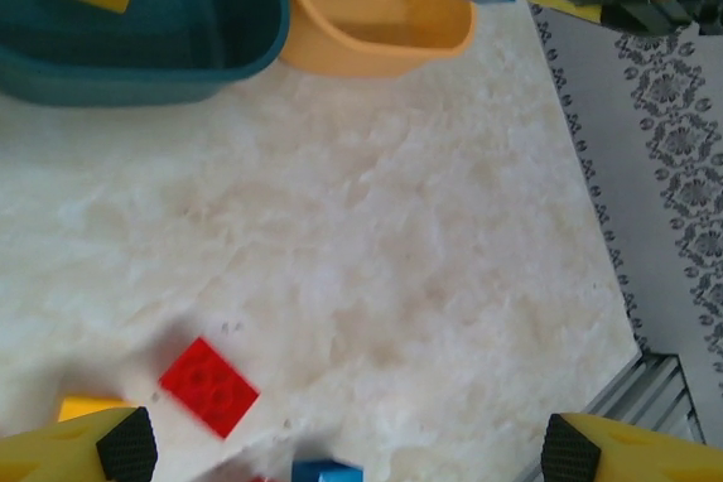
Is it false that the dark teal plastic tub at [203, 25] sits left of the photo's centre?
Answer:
No.
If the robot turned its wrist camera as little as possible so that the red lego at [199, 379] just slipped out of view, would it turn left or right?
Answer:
Right.
